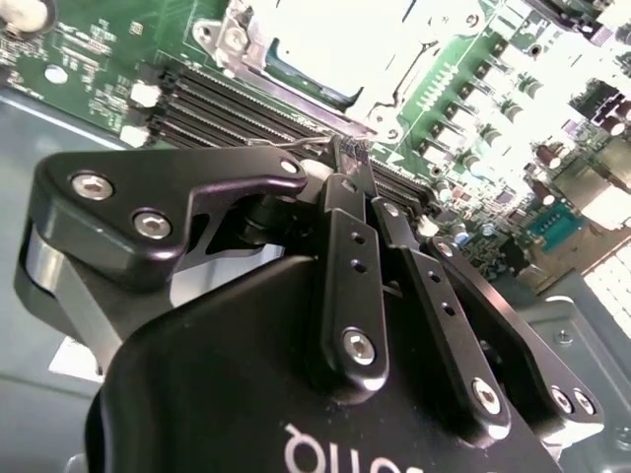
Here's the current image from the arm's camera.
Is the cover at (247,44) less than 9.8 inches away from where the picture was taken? yes
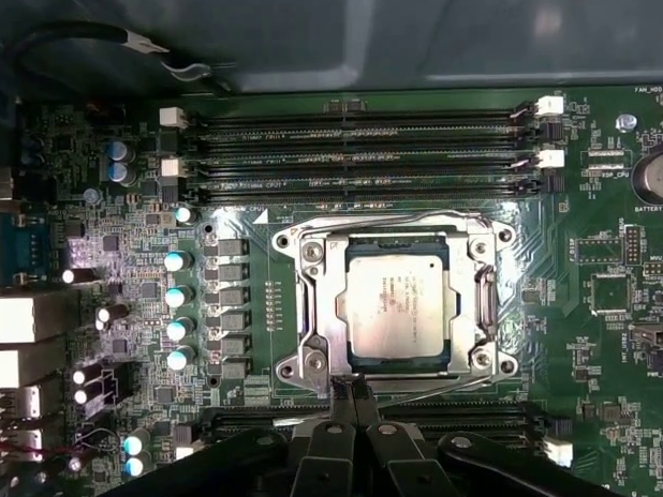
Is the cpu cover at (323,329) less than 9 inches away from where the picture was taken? yes
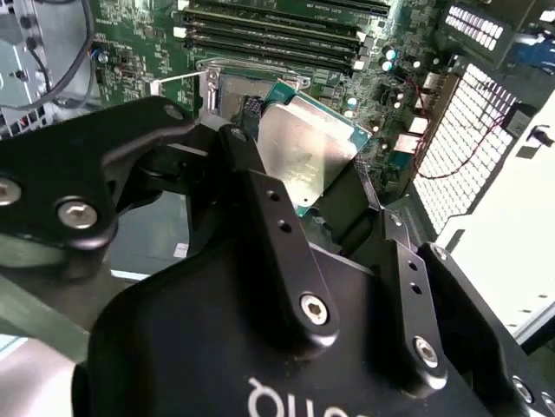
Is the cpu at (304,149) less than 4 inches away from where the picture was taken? no
